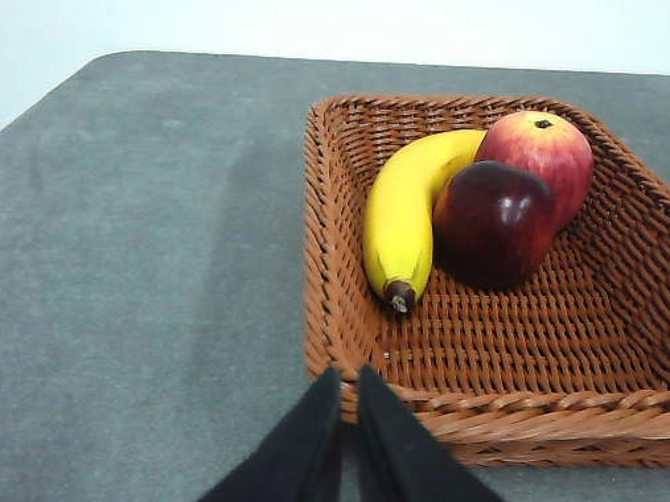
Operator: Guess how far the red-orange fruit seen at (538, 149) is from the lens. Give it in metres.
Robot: ~0.333 m
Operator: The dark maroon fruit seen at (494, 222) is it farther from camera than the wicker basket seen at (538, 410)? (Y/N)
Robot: Y
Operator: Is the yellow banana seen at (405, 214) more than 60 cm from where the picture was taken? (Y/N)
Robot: N
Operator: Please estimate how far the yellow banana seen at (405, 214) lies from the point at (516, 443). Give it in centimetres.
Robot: ~12.9 cm
